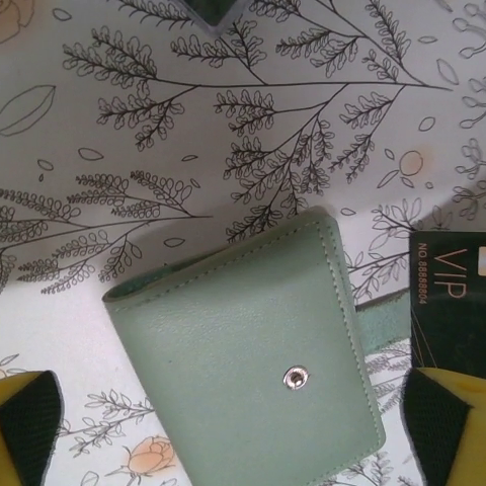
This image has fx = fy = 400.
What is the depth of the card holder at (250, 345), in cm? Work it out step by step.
Physical size: about 7.5 cm
Opposite edges: (153, 407), (358, 329)
Size in pixels = sqrt((358 - 153)^2 + (407 - 329)^2) = 219 px
Depth = focal length * physical size / size in pixels = 400 * 7.5 / 219 = 13.7 cm
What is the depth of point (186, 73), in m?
0.115
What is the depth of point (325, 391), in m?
0.142
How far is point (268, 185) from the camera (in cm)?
13.0
